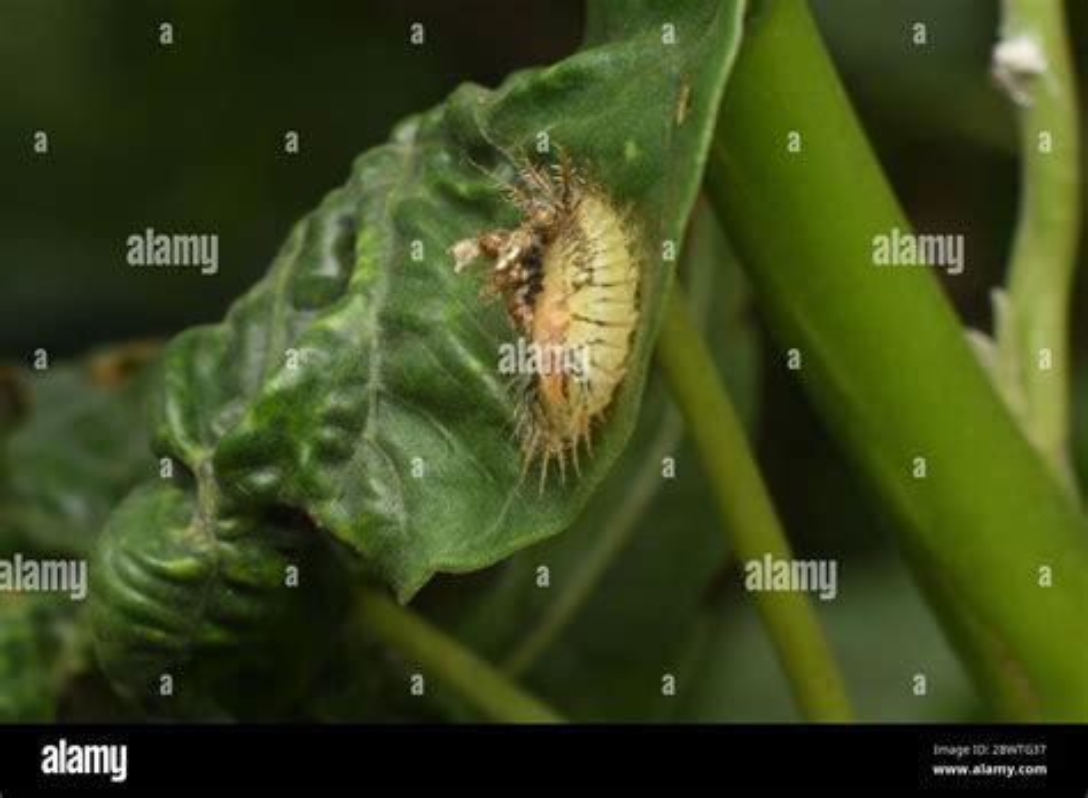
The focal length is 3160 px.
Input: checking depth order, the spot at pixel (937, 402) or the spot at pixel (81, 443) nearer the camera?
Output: The spot at pixel (937, 402)
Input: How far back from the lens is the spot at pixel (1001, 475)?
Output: 123 millimeters
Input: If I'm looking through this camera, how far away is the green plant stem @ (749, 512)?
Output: 128 millimeters
